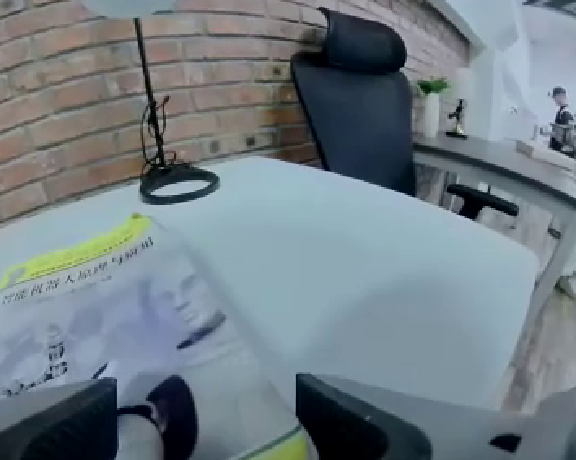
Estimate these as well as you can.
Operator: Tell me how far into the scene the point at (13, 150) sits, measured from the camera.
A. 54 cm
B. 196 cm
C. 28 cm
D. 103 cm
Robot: C
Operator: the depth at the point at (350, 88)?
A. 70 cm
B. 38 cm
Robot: A
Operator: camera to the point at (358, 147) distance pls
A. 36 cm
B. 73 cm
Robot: B
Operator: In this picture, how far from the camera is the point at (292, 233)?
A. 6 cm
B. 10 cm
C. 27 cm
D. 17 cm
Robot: C
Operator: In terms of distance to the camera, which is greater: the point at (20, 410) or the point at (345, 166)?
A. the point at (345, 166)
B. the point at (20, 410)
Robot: A
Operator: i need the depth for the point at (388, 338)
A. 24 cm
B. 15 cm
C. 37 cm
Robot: B
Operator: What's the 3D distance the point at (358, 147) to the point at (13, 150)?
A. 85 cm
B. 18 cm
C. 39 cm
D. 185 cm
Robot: A
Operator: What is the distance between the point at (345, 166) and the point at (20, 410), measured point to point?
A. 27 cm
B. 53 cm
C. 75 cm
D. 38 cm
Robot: C
